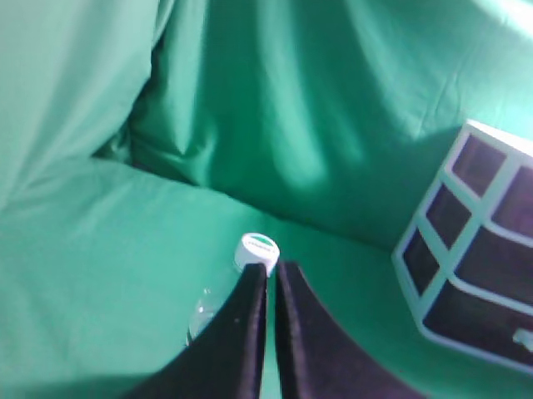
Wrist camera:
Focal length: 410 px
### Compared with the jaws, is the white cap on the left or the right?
Left

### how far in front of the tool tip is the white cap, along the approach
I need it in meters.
0.162 m

